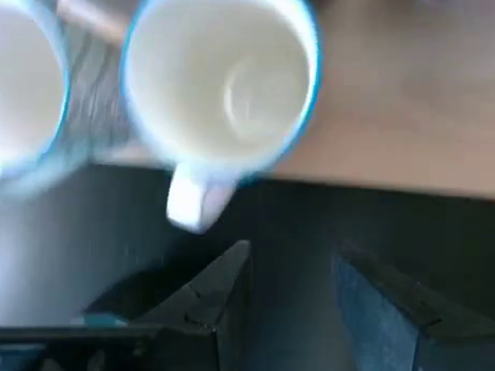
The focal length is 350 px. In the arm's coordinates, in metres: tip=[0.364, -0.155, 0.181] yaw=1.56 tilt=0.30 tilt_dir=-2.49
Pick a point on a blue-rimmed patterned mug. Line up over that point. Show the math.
Blue-rimmed patterned mug: pixel (19, 73)
Spot straight below the gripper: (313, 200)
Gap right in the picture ≈ -0.150 m
Gap up in the picture ≈ 0.075 m
Picture right, in the arm's axes = (cos(yaw), sin(yaw)) = (cos(1.56), sin(1.56)) = (0.011, 1.000)
Picture up, in the arm's axes = (-sin(yaw), cos(yaw)) = (-1.000, 0.011)
Move = gap right × picture right + gap up × picture up = -0.150 × (0.011, 1.000) + 0.075 × (-1.000, 0.011) = (-0.077, -0.149) m
Target = tip + move = (0.364, -0.155) + (-0.077, -0.149) = (0.287, -0.304) m
Distance to move = √((-0.077)² + (-0.149)²) = 0.168 m
Already lined up (within 0.02 m)? 0.168 ≥ 0.02, so no
